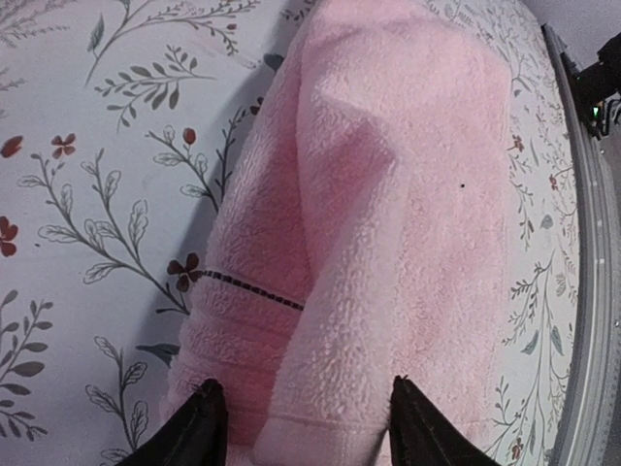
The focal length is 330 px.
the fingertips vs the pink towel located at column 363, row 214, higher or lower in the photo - lower
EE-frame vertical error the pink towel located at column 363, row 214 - up 2.0 inches
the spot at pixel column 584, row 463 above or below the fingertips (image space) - below
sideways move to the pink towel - right 0.6 inches
